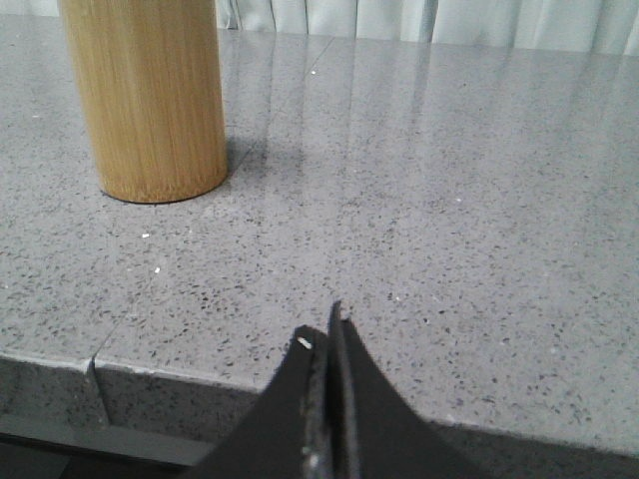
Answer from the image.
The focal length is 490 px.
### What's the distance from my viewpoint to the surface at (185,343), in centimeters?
19.8 centimeters

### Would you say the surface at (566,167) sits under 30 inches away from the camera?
yes

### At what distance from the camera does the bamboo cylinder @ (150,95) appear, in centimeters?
26.0 centimeters

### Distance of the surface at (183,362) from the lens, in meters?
0.190 meters

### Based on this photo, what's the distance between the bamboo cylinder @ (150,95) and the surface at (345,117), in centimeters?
21.0 centimeters

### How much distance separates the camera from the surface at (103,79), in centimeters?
25.6 centimeters

